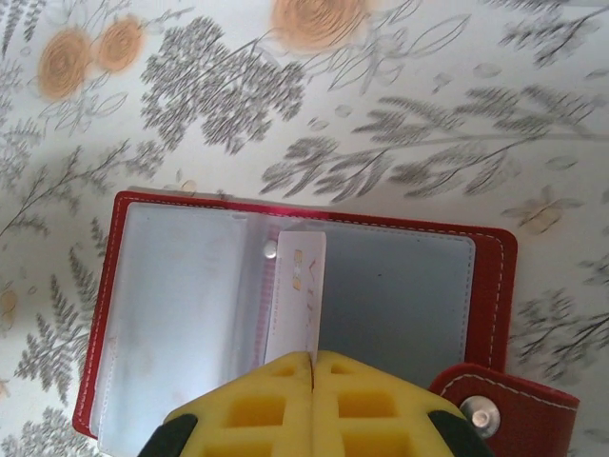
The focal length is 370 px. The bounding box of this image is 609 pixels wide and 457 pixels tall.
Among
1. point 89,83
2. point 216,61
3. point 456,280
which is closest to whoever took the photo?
point 456,280

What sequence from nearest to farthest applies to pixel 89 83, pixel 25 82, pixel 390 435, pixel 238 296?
pixel 390 435 → pixel 238 296 → pixel 89 83 → pixel 25 82

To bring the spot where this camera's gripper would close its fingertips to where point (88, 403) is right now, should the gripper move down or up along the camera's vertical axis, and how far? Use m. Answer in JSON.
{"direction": "down", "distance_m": 0.041}

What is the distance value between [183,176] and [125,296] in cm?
5.7

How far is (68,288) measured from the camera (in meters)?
0.18

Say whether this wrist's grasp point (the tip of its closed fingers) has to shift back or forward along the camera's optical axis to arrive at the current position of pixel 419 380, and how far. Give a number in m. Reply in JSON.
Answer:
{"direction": "forward", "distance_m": 0.017}

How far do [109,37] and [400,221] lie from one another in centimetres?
17.4

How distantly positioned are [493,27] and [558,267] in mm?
78

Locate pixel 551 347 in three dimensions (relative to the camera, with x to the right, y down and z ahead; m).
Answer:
(0.068, 0.033, 0.103)

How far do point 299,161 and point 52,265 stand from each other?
0.456 feet

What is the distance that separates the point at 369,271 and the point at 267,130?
68mm

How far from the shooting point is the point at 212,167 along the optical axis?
0.504ft

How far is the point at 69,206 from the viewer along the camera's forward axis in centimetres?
18.4

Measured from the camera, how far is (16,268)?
19.4 centimetres

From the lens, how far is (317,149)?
137mm

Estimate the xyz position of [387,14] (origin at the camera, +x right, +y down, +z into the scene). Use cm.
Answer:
(2.9, -7.6, 13.2)

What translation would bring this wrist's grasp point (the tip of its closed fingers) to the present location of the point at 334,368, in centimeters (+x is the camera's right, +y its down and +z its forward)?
(0.5, -0.5, -1.2)

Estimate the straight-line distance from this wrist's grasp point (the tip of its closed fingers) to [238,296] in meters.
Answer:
0.05

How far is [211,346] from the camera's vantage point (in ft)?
0.46

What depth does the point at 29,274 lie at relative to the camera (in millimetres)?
190

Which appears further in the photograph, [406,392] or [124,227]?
[124,227]

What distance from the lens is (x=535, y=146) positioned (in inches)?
4.33

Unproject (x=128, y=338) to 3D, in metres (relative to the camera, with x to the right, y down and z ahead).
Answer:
(-0.075, 0.046, 0.155)

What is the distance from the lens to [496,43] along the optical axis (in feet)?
0.39

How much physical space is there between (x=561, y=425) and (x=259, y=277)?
9.6 cm

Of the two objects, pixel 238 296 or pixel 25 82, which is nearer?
pixel 238 296

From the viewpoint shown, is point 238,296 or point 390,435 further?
point 238,296
